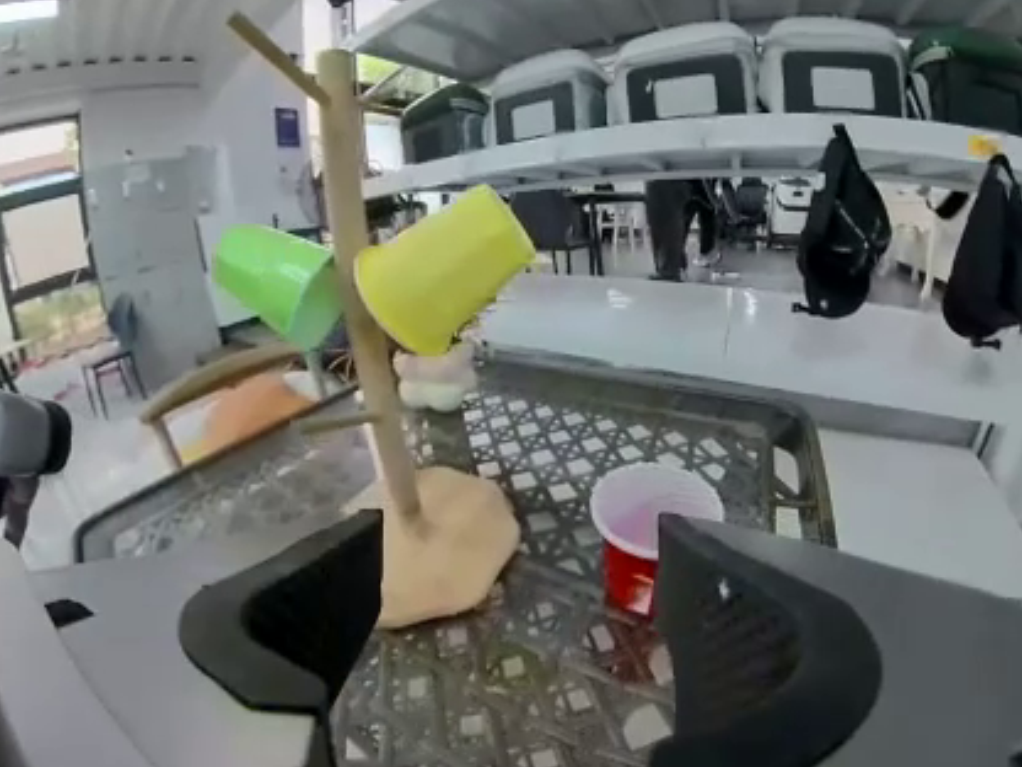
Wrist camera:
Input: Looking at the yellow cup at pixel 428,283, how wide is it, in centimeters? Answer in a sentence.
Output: The width of the yellow cup at pixel 428,283 is 5.4 cm.
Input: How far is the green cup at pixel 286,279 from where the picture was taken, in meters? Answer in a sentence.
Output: The green cup at pixel 286,279 lies at roughly 0.190 m from the camera.
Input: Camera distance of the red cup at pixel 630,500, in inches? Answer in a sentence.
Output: The camera sees the red cup at pixel 630,500 at a depth of 8.1 in.
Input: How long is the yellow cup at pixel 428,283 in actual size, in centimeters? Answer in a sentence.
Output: At its longest, the yellow cup at pixel 428,283 measures roughly 8.2 cm.
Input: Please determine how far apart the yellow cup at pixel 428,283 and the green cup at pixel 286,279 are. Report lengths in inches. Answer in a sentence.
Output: The yellow cup at pixel 428,283 and the green cup at pixel 286,279 are 3.6 in apart.
